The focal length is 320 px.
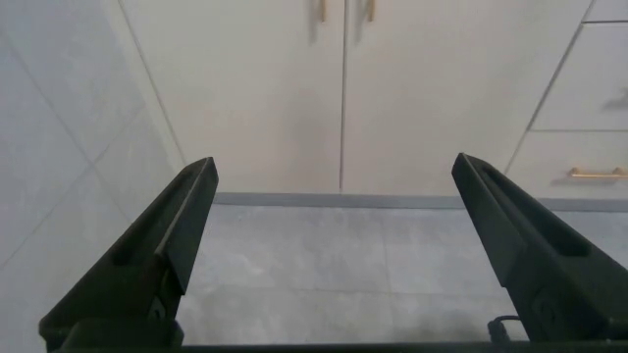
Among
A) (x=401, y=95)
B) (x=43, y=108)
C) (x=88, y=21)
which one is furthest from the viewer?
(x=401, y=95)

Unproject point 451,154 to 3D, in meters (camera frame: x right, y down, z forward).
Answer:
(0.331, -0.062, 0.752)

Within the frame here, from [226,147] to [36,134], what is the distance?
0.368 metres

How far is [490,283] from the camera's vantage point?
783 mm

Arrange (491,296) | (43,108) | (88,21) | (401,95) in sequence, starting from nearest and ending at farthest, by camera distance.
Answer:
(43,108)
(88,21)
(401,95)
(491,296)

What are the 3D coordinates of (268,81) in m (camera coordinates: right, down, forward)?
(-0.087, -0.199, 0.642)

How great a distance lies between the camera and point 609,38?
559 mm

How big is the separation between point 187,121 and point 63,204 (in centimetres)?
30.2

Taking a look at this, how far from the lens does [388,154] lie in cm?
75.9

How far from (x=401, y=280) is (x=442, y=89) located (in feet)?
1.516

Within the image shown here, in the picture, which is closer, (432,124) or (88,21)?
(88,21)

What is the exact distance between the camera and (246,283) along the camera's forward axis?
0.796m

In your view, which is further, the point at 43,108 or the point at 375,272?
the point at 375,272

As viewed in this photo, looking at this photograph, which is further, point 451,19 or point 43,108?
point 451,19

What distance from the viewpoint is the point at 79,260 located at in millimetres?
526

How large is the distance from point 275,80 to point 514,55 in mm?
455

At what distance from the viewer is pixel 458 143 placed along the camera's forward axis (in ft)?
2.398

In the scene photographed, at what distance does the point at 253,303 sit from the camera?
2.494 feet

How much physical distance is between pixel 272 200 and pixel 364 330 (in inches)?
16.78

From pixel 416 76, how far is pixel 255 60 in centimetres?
31.4

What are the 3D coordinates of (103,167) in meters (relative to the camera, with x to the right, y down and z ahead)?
(-0.374, -0.024, 0.572)

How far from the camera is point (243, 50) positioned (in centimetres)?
59.8

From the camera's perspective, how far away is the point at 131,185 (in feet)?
2.153
